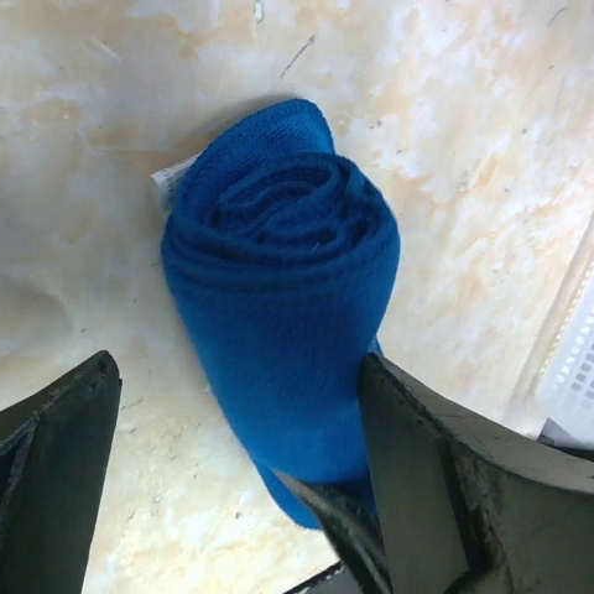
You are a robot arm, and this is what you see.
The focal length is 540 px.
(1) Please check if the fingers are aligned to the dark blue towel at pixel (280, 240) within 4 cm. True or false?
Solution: true
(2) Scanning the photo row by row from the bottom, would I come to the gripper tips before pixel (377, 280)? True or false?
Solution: true
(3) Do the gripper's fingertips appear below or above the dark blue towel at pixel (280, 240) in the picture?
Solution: below
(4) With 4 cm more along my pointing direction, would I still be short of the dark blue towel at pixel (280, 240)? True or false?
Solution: false
